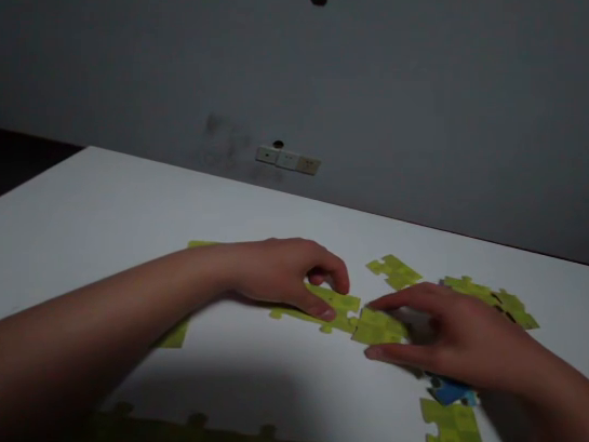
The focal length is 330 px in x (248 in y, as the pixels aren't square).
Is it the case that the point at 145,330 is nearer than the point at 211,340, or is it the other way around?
the point at 145,330

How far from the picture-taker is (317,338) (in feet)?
0.972

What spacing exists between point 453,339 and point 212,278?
0.204m

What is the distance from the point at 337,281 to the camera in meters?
0.346

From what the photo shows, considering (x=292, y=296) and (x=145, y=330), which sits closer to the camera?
(x=145, y=330)

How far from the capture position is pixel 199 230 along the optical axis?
389 mm

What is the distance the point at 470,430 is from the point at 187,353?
0.254 meters

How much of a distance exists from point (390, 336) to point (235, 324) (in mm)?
154

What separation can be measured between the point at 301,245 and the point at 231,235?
0.122 m

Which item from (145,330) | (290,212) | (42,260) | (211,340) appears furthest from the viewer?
(290,212)

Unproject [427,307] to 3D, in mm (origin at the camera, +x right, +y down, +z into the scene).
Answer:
(120, 103, 287)

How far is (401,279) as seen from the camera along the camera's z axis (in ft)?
1.299

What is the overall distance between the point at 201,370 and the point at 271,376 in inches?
2.26

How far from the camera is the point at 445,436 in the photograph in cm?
24.0

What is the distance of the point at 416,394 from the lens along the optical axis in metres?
0.267

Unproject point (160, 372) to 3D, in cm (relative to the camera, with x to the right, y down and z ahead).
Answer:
(-10.5, 15.6, 24.3)

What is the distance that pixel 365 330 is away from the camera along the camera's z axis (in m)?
0.314

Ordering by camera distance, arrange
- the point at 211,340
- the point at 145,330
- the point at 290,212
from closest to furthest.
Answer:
1. the point at 145,330
2. the point at 211,340
3. the point at 290,212

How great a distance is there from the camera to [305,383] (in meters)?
0.255

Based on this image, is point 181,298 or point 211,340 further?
point 211,340

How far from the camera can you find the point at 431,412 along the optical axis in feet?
0.832

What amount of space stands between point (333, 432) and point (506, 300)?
29.3 cm

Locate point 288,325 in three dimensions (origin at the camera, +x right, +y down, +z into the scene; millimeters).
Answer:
(-6, 132, 304)
